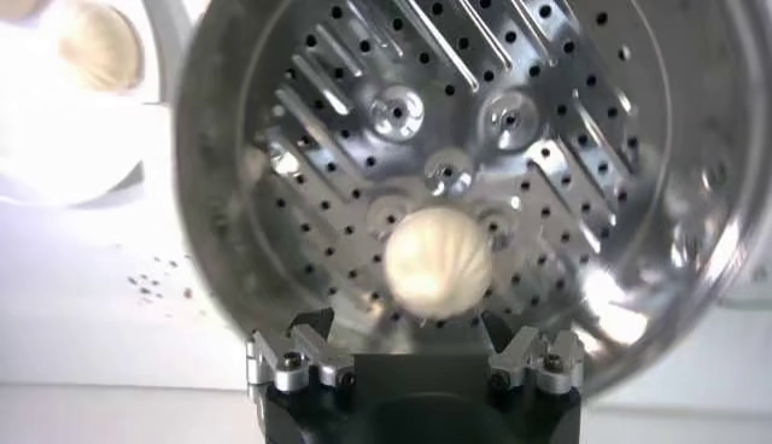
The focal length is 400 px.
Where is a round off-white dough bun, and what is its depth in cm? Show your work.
Pixel: (438, 258)
Opposite edges: (421, 211), (455, 313)
Size in the image = √((455 - 421)² + (313 - 211)²) = 108 px
Actual size ≈ 7.0 cm
Depth = focal length · actual size / size in the image = 400 · 7.0 / 108 = 25.9 cm
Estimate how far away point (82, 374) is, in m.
0.543
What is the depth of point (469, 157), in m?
0.260
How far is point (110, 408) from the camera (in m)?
0.515
